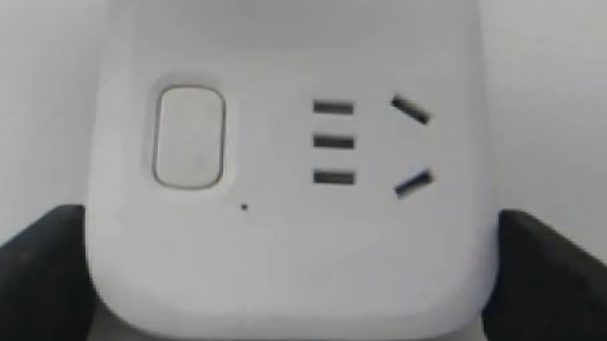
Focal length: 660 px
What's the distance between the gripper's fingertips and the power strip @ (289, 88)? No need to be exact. That's about 4 centimetres.
